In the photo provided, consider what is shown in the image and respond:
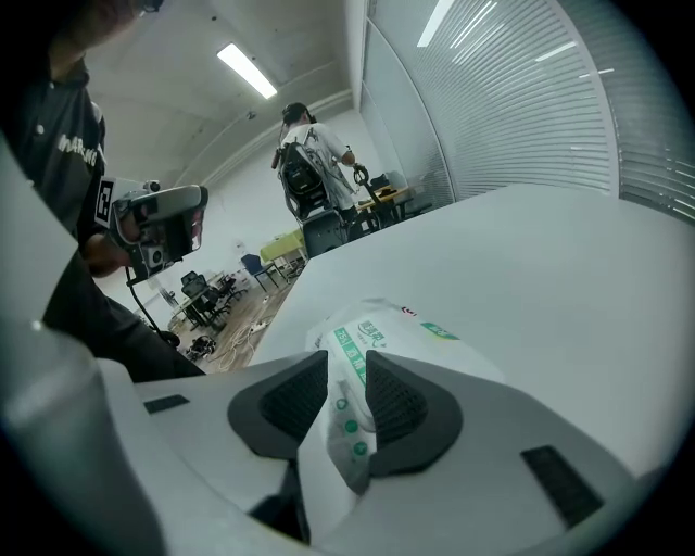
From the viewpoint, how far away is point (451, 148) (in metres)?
0.86

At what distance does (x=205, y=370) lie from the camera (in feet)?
5.83

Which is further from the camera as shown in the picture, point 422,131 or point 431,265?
point 422,131

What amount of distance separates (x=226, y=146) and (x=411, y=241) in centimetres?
447.5

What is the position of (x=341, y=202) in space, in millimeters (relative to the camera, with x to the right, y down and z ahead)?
(-45, -486, 1079)

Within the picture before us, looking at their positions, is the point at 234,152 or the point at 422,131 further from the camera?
the point at 234,152

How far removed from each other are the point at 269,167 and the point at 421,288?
163.92 inches

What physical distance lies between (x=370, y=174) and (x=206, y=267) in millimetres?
5270

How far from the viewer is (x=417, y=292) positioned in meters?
0.25

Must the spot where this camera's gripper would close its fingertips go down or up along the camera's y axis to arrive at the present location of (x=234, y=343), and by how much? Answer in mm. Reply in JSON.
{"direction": "down", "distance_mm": 991}

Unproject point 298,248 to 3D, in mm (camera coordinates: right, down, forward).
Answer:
(-1021, -515, 3268)

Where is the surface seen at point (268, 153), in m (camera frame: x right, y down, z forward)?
(-1.752, -2.647, 2.967)

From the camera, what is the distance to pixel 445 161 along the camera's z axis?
1.00m

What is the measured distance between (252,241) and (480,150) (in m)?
4.55

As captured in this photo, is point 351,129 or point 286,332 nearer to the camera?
point 286,332

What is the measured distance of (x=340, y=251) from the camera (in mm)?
593

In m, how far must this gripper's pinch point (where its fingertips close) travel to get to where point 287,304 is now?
0.34

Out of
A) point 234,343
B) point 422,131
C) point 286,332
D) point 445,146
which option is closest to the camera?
point 286,332

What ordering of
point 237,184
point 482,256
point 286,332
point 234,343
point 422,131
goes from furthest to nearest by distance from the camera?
point 237,184, point 234,343, point 422,131, point 286,332, point 482,256

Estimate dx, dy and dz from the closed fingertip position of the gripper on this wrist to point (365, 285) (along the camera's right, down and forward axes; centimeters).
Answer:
(4.3, -2.9, 23.2)

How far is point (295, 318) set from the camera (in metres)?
0.34

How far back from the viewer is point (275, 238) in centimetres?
368.9

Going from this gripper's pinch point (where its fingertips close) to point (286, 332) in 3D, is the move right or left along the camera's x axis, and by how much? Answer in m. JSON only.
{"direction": "left", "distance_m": 0.117}

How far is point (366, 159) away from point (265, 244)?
3.08 metres

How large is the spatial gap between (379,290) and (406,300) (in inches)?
2.53

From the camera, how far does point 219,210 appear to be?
139.40 inches

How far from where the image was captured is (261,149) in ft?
9.57
